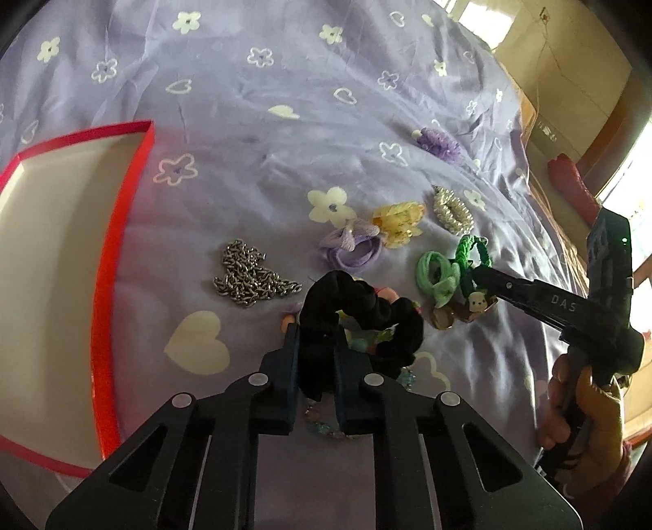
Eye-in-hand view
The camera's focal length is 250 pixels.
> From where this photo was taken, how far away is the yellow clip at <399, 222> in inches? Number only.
7.4
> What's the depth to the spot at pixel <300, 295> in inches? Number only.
6.2
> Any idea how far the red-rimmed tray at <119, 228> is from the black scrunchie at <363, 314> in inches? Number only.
6.5
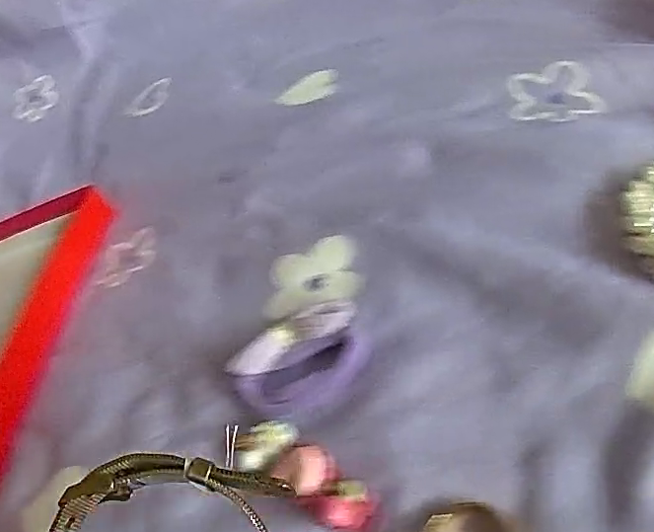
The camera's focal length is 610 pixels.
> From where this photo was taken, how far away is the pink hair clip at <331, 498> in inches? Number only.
6.5
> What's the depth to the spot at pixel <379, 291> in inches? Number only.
9.0
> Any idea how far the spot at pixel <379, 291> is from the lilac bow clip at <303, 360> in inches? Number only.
1.6
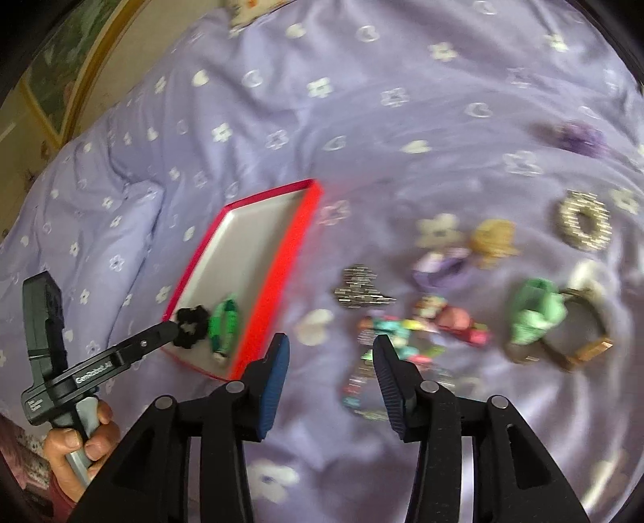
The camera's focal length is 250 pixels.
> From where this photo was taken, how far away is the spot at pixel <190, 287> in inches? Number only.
14.7
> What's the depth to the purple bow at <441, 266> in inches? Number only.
7.1
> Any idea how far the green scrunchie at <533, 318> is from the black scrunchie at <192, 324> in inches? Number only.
15.0
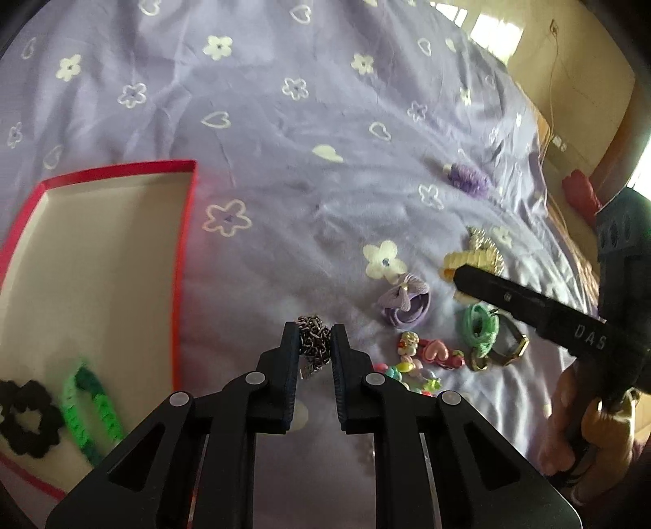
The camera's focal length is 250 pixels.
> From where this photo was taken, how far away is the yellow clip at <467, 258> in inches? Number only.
5.7
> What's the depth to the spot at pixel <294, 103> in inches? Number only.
12.4
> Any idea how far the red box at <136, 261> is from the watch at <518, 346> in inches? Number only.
14.0
